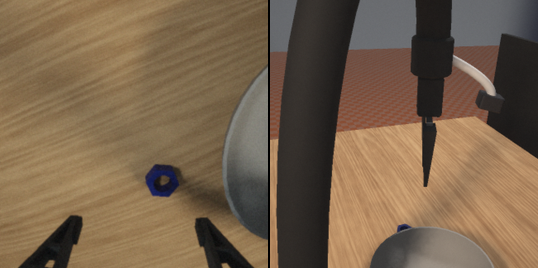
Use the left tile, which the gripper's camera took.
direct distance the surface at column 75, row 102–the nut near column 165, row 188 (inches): 4.3
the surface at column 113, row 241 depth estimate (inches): 11.4
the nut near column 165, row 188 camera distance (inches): 10.3
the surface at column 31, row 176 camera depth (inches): 10.5
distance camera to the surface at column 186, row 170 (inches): 10.4
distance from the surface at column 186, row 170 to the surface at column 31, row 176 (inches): 5.7
